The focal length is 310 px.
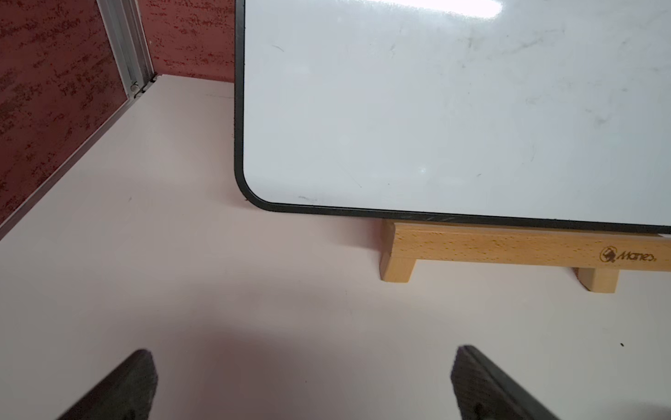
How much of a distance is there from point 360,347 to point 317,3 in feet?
0.616

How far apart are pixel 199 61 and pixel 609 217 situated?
18.30 inches

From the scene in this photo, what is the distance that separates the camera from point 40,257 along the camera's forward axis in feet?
0.651

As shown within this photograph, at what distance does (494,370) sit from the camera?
88 millimetres

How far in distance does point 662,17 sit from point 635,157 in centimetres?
7.5

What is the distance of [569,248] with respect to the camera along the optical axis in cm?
20.6

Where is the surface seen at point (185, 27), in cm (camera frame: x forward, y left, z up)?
(38.2, 20.2, 23.0)

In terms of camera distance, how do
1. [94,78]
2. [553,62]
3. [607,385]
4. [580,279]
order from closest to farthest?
1. [553,62]
2. [607,385]
3. [580,279]
4. [94,78]

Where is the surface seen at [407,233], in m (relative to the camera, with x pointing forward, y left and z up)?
(0.188, -0.041, -0.012)

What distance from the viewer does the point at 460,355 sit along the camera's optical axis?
0.326ft

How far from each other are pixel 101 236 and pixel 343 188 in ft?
0.604

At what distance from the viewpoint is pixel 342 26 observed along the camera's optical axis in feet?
0.537

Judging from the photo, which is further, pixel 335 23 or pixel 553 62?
pixel 553 62

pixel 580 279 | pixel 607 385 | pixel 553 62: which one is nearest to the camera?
pixel 553 62

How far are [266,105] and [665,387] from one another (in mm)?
289

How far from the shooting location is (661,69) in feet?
0.644

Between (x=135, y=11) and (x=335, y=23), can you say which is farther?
(x=135, y=11)

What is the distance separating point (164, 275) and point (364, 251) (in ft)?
0.477

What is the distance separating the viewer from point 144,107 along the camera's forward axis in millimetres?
329

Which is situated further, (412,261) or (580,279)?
(580,279)

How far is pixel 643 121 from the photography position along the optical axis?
0.206 meters

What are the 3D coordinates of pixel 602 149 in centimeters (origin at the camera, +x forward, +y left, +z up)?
(20.8, -16.4, 3.6)

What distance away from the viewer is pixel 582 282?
10.25 inches
